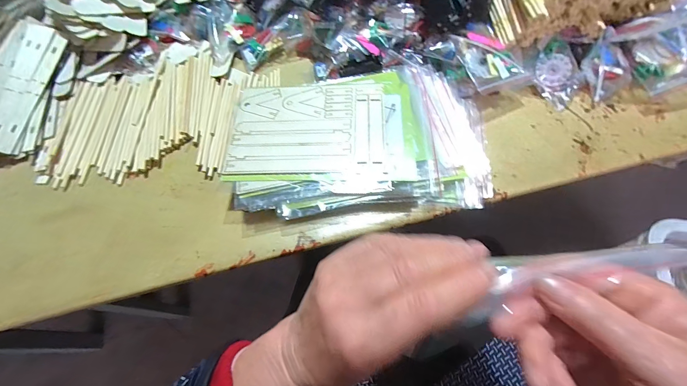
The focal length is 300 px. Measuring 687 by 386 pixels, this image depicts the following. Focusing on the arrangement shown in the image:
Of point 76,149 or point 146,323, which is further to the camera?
point 146,323

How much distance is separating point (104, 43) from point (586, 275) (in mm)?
621

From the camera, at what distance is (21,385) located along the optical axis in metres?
0.842

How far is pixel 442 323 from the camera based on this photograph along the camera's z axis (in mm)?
151

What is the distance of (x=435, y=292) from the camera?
0.155 metres

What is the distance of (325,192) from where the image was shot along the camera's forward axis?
1.052 feet

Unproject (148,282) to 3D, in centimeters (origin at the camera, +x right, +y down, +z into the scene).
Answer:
(-20.6, 9.4, 31.9)

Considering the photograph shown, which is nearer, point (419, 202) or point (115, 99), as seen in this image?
point (419, 202)

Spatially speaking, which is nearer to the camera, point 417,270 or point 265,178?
point 417,270

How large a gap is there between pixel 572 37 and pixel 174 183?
55.2 centimetres

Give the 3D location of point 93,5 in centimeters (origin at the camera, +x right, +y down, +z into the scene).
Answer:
(-36.4, -27.3, 43.9)

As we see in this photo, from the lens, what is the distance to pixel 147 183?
37.6 centimetres

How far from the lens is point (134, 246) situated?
1.118ft

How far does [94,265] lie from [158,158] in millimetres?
140

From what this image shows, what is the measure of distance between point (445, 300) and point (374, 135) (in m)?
0.222

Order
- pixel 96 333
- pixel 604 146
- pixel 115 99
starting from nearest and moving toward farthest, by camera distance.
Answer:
pixel 604 146 < pixel 115 99 < pixel 96 333

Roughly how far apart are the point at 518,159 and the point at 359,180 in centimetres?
20.5

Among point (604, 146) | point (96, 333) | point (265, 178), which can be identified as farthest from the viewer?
point (96, 333)

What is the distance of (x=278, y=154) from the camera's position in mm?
338

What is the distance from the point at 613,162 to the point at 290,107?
0.393 metres

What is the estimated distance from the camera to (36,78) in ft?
1.345

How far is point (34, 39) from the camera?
16.70 inches

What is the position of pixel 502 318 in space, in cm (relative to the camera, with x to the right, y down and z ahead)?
(8.8, 6.9, 16.6)
